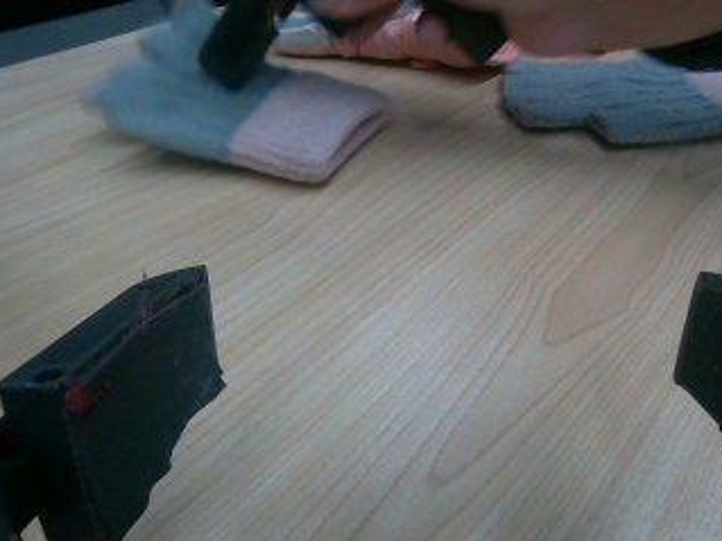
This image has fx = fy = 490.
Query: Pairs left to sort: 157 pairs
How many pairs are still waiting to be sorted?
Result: There are 157 pairs left to sort.
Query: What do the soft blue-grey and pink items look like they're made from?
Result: Knitted yarn
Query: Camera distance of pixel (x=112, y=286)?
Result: About 19.7 cm.
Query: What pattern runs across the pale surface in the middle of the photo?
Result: Wood grain
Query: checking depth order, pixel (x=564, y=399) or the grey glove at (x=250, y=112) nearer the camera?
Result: Pixel (x=564, y=399).
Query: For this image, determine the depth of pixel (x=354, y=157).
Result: About 25.6 cm.
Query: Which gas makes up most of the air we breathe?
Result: Nitrogen
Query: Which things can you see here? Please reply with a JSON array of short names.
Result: ["blue-grey and pink gloves", "black gripper jaws", "table", "part of a hand", "pinkish item at the back"]
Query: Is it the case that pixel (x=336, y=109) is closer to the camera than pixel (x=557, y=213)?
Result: No.
